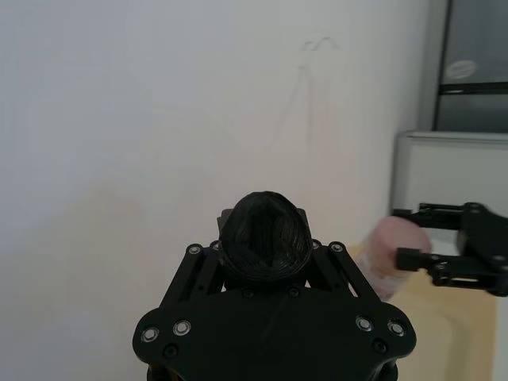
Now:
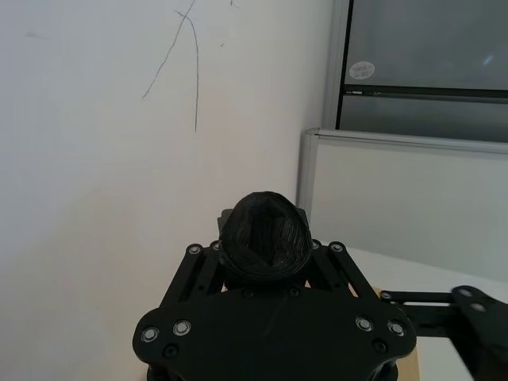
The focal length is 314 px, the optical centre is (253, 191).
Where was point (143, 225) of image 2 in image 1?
hidden
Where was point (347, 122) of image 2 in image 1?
[446, 122]
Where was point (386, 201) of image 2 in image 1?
[486, 199]
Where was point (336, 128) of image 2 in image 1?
[433, 129]
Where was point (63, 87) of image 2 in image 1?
[239, 137]
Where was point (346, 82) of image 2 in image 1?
[444, 82]
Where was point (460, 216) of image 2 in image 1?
out of view
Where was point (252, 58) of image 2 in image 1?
[349, 85]
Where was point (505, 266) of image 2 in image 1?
out of view
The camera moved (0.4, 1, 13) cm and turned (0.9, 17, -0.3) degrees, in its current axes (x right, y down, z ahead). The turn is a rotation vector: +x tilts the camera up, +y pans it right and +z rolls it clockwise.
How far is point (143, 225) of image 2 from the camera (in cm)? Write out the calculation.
In image 1: hidden, so can't triangulate
Estimated depth ~ 28.0 cm
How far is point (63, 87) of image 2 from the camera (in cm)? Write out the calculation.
In image 1: (239, 137)
Lens distortion: small
Corrected for the turn = (239, 137) rotated by (-0.9, -17, 0.3) degrees = (142, 139)
Parallax in x = 142 - 63 = 79 px
Pixels from centre = 142 - 253 = -111 px
Depth = (focal length * move right - pixels from centre * move ahead) / parallax = (314 * 0.4 - (-111) * 13) / 79 = (125.6 - (-1443)) / 79 = 1568.6 / 79 = 19.9 cm
